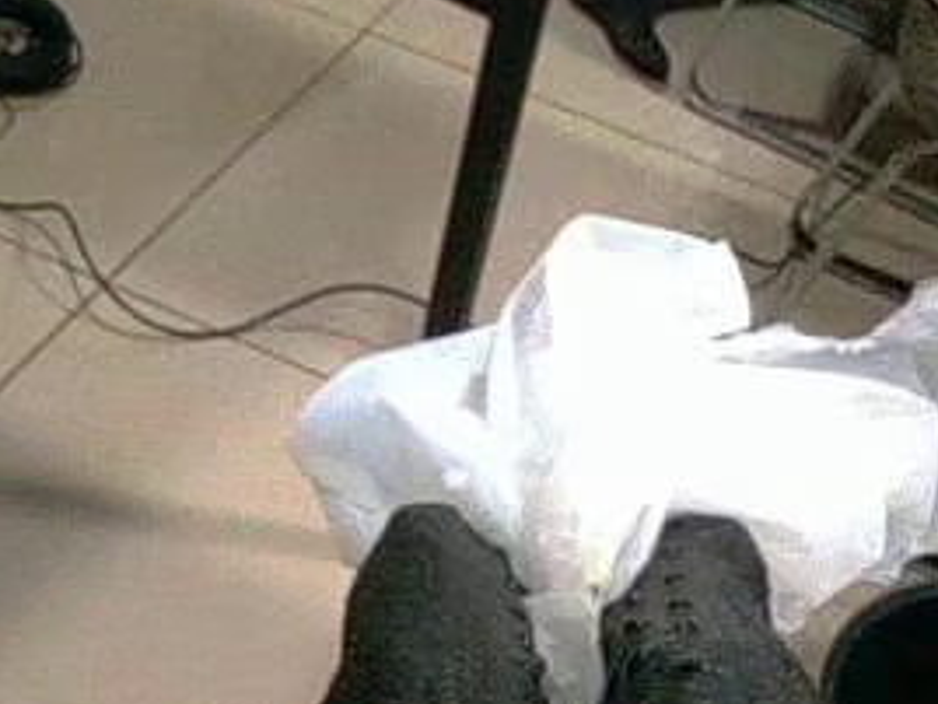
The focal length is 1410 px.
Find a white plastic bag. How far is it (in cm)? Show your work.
Pixel: (617, 408)
Opposite edges: (546, 253), (810, 606)
Size in pixels = √((810 - 546)² + (606 - 253)²) = 441 px
Physical size ≈ 3.1 cm
Distance = focal length · physical size / size in pixels = 1410 · 3.1 / 441 = 9.9 cm
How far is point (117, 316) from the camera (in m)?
1.16
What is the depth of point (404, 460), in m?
0.09
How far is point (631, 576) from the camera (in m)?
0.09
